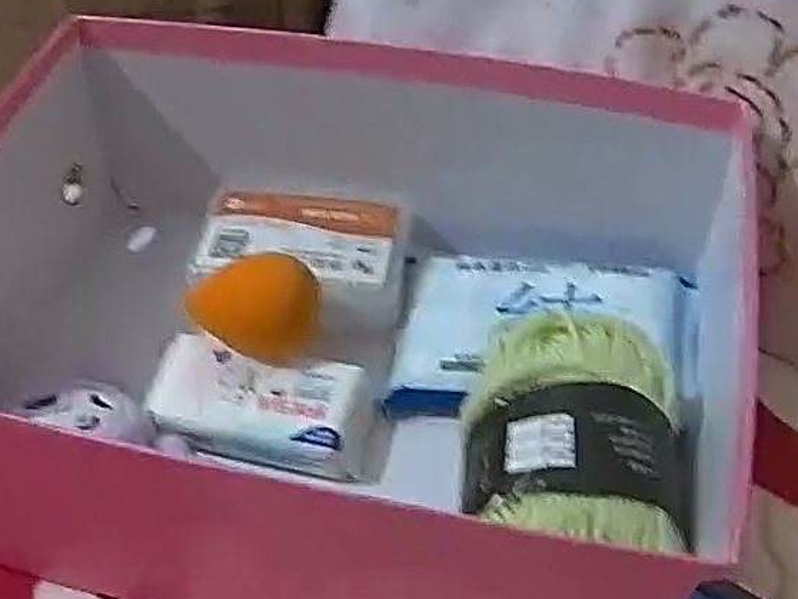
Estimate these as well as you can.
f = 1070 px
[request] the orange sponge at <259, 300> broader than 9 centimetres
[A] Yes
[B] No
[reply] [B] No
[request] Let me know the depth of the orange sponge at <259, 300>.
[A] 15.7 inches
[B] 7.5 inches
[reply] [A] 15.7 inches
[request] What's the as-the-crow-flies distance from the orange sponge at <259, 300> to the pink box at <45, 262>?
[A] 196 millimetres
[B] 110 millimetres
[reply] [B] 110 millimetres
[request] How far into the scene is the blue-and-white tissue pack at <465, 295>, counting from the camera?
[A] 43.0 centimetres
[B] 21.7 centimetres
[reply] [A] 43.0 centimetres
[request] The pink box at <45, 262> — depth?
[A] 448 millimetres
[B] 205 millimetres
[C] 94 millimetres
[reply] [A] 448 millimetres
